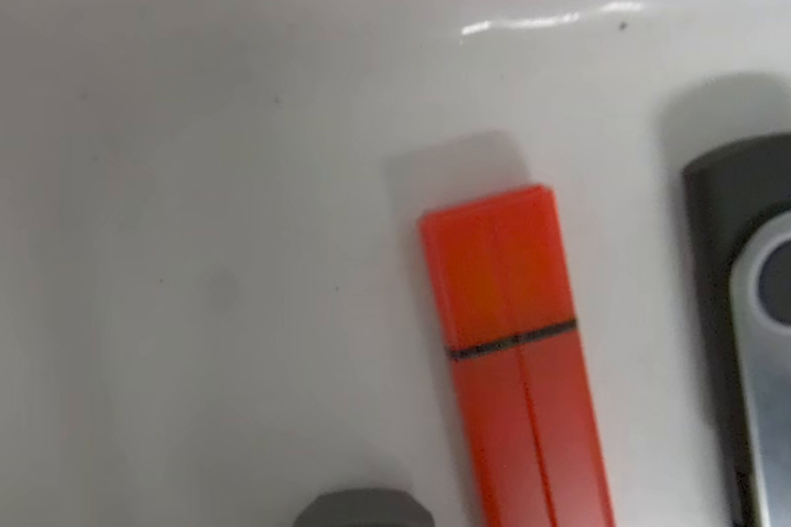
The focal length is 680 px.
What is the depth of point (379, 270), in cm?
8.8
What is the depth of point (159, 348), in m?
0.090
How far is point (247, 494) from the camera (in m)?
0.094
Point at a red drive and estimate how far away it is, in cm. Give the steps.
Position in the image: (498, 272)
Endpoints: (463, 421), (589, 394)
Span in pixels = √((589 − 463)² + (421 − 394)²) = 129 px
Real span ≈ 1.7 cm
Depth = focal length × real span / span in pixels = 680 × 1.7 / 129 = 9.0 cm
